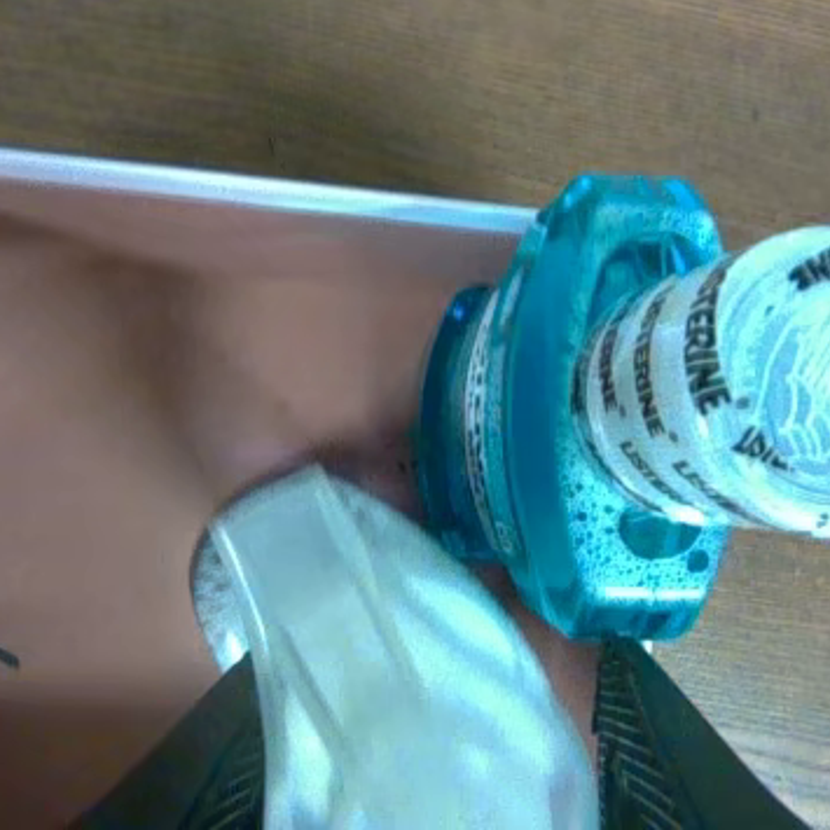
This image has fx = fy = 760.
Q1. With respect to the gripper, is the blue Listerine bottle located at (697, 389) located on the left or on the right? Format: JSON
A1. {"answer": "right"}

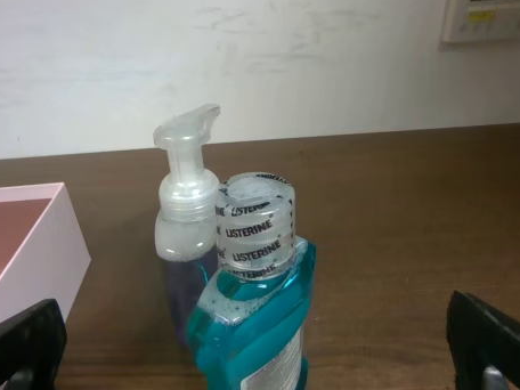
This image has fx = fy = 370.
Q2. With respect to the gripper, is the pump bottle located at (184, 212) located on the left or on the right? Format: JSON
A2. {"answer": "left"}

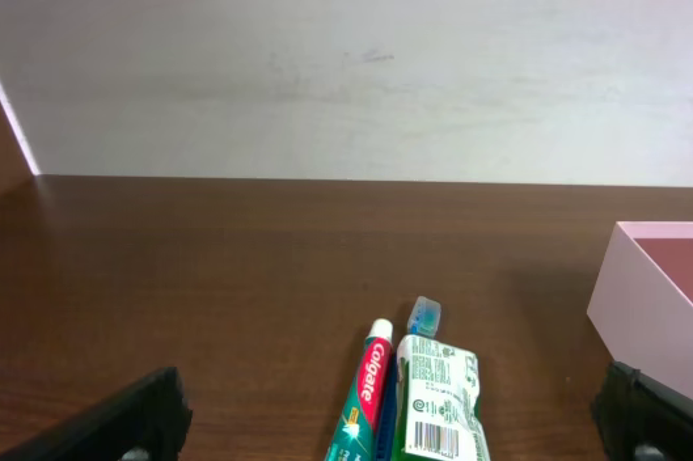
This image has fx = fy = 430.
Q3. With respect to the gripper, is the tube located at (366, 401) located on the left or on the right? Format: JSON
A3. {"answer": "left"}

